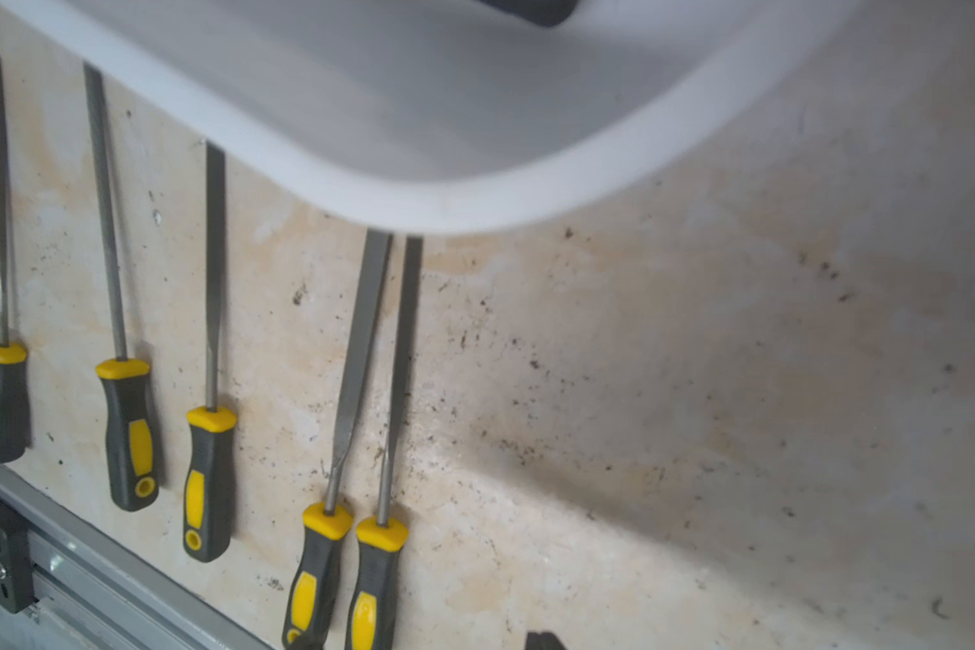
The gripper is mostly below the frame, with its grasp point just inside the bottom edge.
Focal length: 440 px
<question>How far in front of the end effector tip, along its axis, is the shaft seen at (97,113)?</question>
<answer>~111 millimetres</answer>
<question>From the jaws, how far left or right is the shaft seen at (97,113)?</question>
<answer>left: 117 millimetres</answer>
